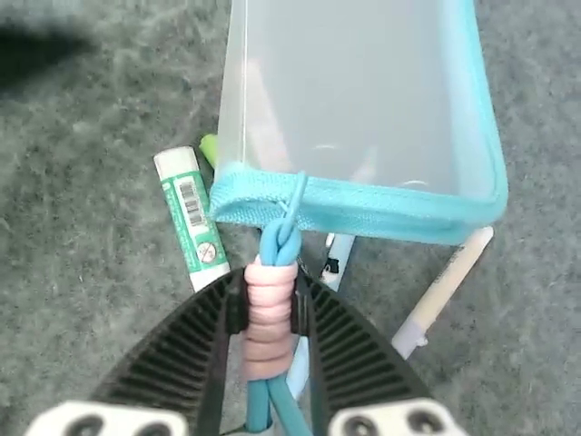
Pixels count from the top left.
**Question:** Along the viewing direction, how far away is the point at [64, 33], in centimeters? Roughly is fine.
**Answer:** 21 centimeters.

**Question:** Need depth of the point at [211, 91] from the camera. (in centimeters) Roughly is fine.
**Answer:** 22 centimeters.

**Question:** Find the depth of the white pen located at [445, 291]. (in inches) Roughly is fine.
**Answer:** 9 inches.

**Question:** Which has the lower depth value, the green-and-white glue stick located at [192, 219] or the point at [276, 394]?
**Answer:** The point at [276, 394].

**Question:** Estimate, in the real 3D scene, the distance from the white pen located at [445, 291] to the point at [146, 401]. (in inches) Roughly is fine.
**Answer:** 7 inches.

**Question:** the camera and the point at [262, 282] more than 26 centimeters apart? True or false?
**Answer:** False.

